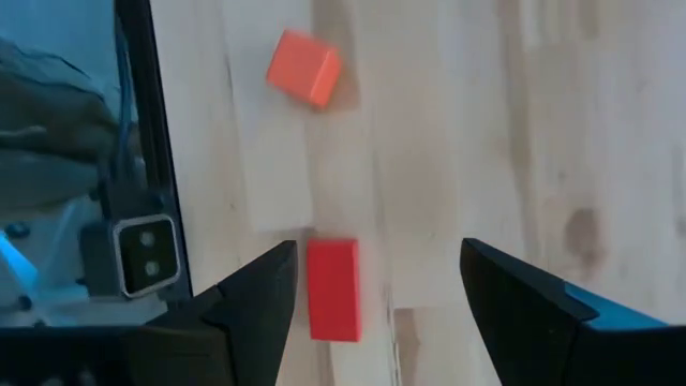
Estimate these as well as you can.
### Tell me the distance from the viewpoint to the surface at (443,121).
Approx. 8.0 inches.

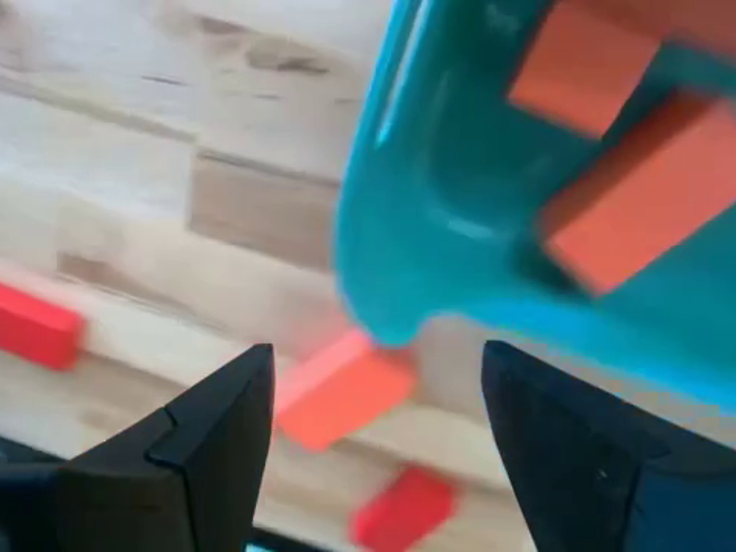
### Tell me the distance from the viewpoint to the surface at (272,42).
Approx. 7.1 inches.

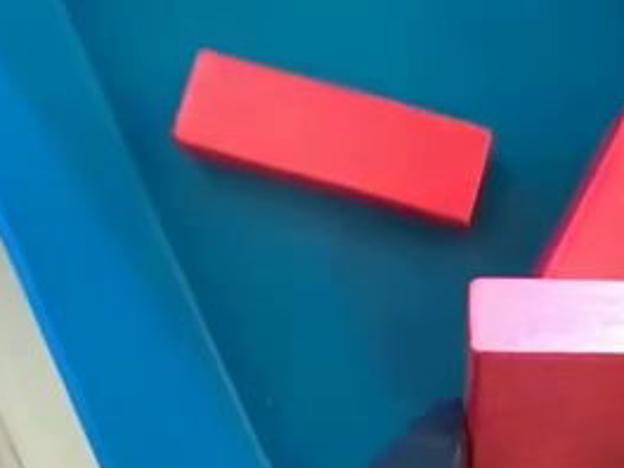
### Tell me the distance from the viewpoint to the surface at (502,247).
Approx. 7.9 inches.

